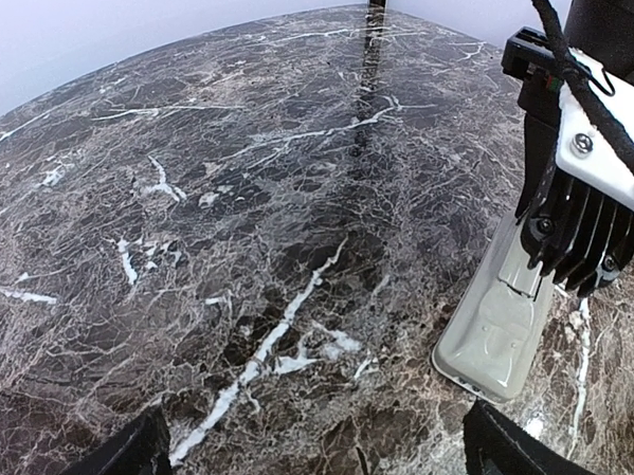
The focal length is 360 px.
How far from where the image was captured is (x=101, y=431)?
5.32 inches

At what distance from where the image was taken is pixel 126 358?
0.163 meters

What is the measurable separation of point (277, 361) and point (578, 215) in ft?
0.465

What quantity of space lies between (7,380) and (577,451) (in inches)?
12.27

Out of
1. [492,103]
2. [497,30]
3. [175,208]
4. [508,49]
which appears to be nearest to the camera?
[508,49]

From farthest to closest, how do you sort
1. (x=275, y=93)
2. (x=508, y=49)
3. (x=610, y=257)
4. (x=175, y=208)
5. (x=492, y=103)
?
(x=492, y=103), (x=275, y=93), (x=175, y=208), (x=508, y=49), (x=610, y=257)

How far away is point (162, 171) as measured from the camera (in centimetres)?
26.1

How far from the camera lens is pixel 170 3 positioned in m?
0.463

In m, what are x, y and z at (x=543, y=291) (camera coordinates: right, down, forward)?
(0.127, 0.030, 0.175)

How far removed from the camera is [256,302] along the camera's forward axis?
0.190 m

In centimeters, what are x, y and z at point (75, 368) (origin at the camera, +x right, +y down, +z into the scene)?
(-12.7, 7.0, 15.4)

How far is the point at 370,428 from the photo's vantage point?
0.148 m

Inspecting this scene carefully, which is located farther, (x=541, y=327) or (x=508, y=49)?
(x=541, y=327)

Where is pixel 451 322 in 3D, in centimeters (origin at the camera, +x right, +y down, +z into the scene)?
(6.7, 4.2, 16.9)

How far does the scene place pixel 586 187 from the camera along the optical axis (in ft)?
0.268

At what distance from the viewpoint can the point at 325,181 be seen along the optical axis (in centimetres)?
25.9

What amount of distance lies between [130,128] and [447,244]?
295mm

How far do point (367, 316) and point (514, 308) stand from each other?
0.078 m

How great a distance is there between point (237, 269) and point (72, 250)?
0.119 meters

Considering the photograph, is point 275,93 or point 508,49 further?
point 275,93

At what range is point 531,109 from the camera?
13.5 centimetres

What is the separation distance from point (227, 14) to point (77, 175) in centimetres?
44.6

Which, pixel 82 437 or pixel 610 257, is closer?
pixel 610 257
